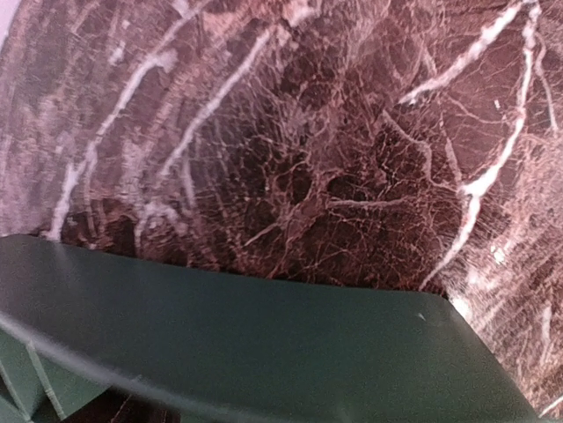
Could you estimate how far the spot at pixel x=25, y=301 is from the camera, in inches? 2.8 inches.
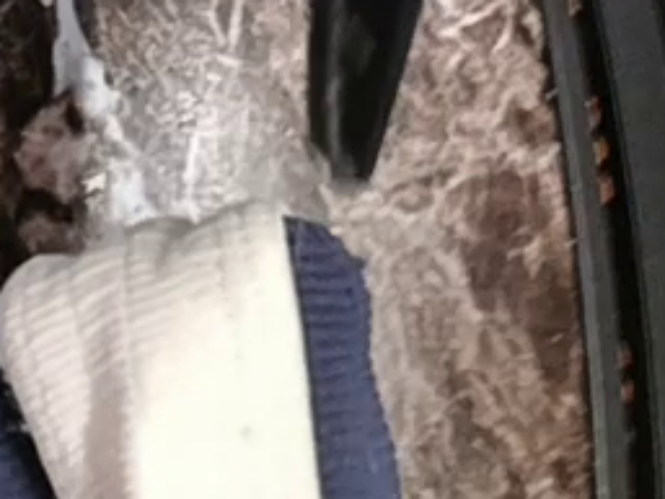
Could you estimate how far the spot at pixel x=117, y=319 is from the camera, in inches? 3.6 inches.
